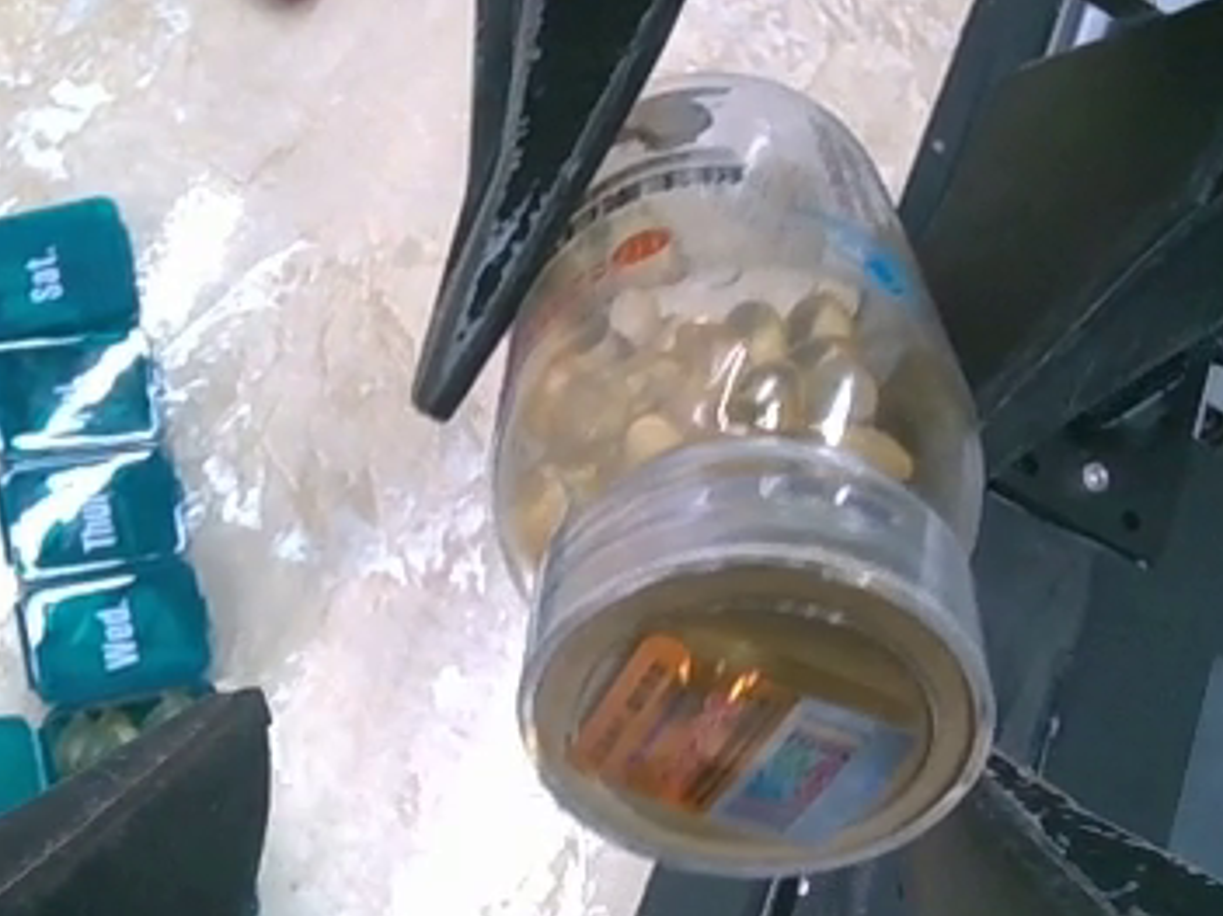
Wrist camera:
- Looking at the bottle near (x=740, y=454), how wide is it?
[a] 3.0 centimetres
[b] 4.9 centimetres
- b
